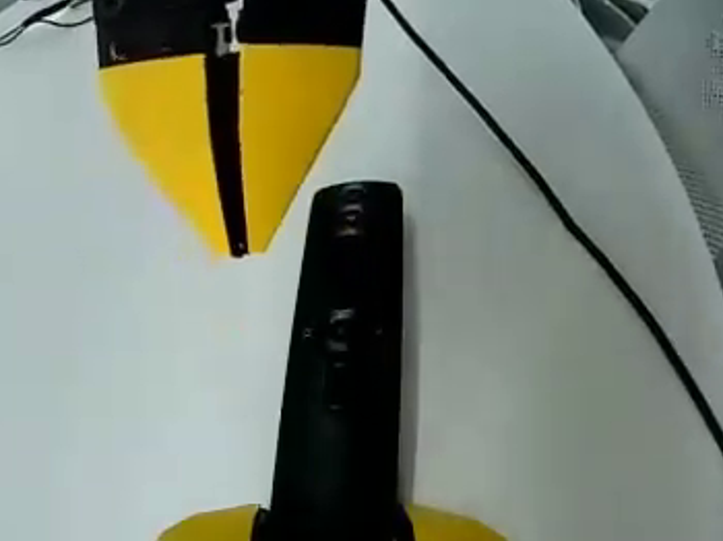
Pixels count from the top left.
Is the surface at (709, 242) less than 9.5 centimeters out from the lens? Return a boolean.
False
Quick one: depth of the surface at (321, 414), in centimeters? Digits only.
13.4
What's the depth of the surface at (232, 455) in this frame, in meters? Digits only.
0.140
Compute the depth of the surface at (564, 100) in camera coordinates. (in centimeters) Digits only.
24.2
